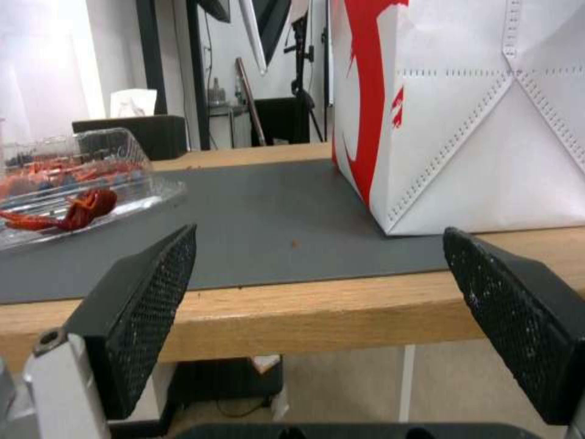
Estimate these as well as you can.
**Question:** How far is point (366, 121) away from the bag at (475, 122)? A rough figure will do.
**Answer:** About 8 centimetres apart.

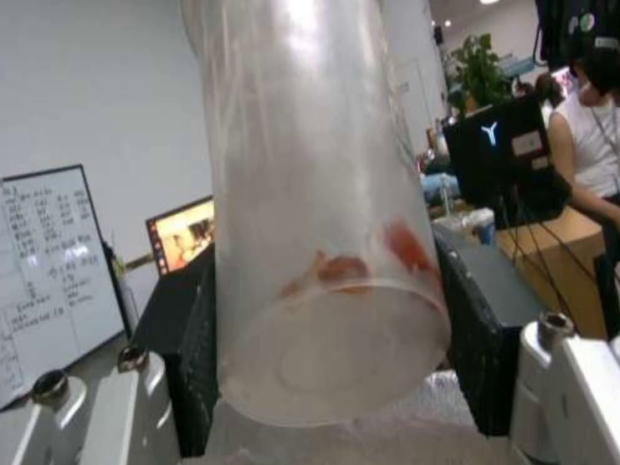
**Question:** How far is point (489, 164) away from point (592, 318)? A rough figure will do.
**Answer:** About 51 centimetres apart.

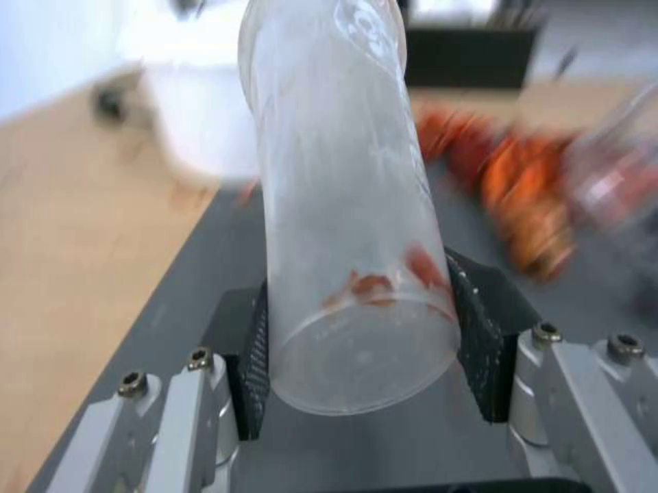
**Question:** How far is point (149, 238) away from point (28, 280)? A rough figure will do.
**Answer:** About 8 centimetres apart.

